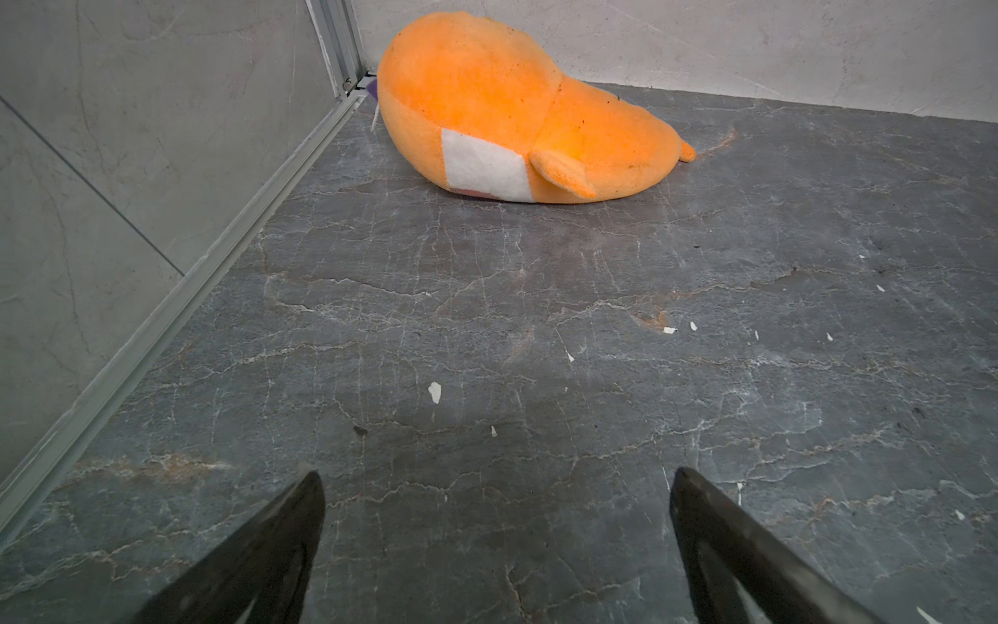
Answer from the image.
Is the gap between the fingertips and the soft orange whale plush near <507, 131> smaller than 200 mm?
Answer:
yep
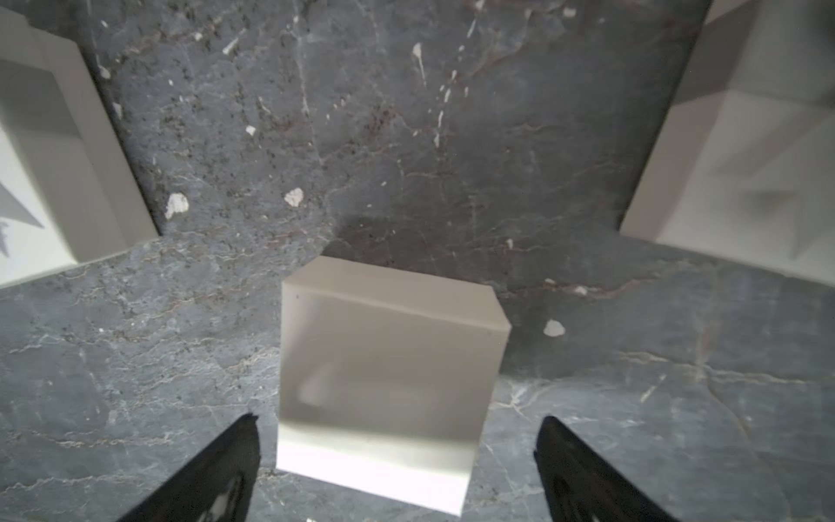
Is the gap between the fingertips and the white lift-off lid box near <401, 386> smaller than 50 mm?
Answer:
yep
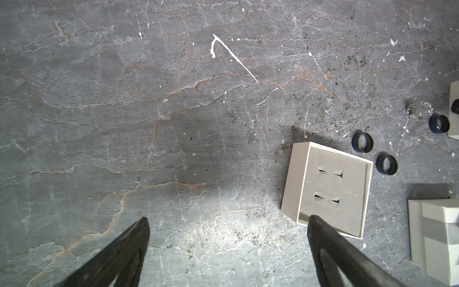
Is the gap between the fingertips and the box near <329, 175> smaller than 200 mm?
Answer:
yep
